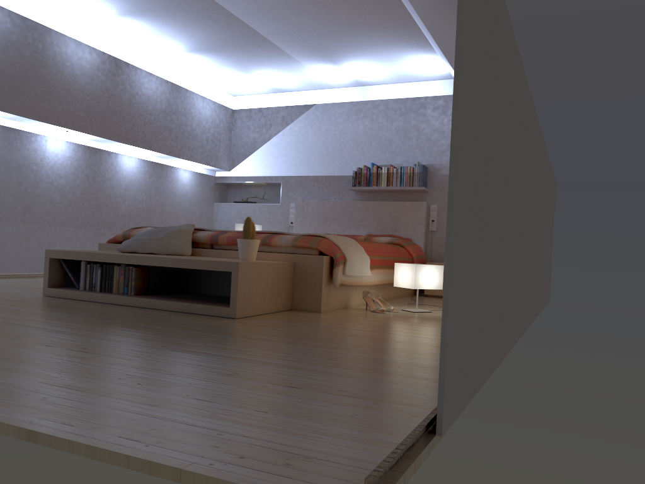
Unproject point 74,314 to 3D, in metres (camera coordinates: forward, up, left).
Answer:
(2.87, -0.37, 1.28)

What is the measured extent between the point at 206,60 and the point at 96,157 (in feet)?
5.15

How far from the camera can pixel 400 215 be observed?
20.8ft

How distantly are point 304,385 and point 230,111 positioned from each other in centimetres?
629

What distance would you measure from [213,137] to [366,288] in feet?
12.3

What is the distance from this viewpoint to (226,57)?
5918mm

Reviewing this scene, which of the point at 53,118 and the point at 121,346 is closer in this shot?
the point at 121,346

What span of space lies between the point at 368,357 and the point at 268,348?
15.6 inches

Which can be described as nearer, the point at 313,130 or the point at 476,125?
the point at 476,125

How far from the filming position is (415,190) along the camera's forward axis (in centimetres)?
621

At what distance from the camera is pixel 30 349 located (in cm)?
193

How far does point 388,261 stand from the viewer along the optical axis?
14.8 ft

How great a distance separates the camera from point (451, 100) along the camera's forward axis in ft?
20.5

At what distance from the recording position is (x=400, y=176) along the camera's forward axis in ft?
20.6

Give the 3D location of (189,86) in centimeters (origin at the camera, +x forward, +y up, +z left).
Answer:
(662, 184, 158)

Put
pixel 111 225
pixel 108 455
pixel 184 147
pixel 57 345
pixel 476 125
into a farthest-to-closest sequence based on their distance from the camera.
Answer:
pixel 184 147, pixel 111 225, pixel 57 345, pixel 476 125, pixel 108 455

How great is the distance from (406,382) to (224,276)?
86.0 inches

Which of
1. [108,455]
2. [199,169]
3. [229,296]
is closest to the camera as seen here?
[108,455]

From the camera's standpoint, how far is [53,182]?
5237mm

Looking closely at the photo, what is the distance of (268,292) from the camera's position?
3.31 m

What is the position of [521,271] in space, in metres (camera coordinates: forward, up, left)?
(2.75, -0.15, -0.98)

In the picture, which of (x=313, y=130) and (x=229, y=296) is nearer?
(x=229, y=296)

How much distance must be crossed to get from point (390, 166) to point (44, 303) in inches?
161
